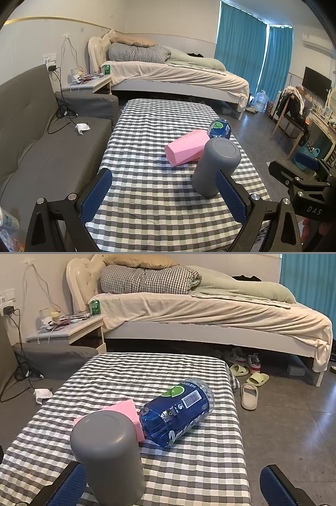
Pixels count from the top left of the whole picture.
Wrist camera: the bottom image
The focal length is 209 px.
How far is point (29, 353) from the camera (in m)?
0.885
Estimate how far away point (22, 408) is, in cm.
71.6
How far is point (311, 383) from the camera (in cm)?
154.2
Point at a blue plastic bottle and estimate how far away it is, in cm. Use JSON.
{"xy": [178, 412], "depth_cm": 28.9}
